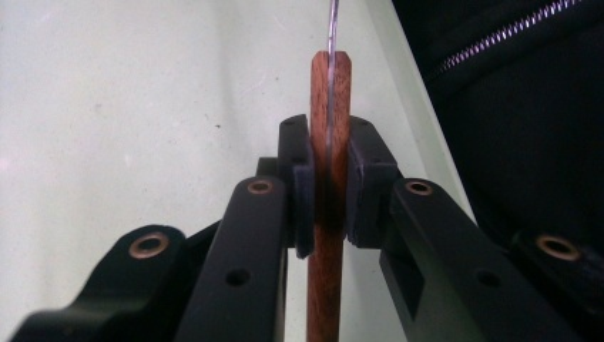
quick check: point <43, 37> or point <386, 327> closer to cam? point <386, 327>
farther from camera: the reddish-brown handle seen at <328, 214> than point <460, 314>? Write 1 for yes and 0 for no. 1
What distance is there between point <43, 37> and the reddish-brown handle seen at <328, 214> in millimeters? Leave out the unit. 218
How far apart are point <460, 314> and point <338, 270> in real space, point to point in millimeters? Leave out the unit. 52
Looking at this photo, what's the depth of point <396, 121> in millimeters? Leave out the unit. 164
